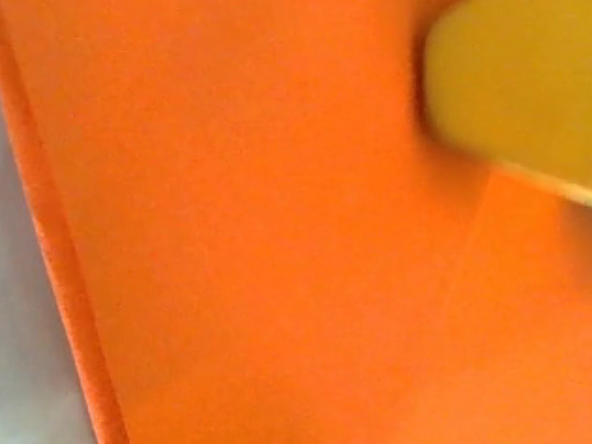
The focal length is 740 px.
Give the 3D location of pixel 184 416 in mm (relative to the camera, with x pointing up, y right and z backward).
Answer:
(-21, -12, -78)

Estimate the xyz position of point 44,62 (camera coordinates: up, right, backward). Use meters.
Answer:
(0.014, -0.023, -0.070)

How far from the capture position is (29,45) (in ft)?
0.227

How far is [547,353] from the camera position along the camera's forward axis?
0.116 meters

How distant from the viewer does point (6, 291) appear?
0.070 metres

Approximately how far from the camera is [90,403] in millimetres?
74

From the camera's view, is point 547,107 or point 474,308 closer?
point 547,107

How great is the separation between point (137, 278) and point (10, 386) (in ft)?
0.051

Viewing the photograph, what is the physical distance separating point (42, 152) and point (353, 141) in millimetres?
37

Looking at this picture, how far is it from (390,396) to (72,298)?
1.74 inches

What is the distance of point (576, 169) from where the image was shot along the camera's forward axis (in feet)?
0.259

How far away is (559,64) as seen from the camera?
0.262ft

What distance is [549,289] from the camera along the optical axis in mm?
116

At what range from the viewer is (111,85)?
0.241 ft

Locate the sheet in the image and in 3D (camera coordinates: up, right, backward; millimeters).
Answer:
(276, 229), at (-1, -2, -85)

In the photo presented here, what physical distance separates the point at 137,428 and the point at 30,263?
2.0cm
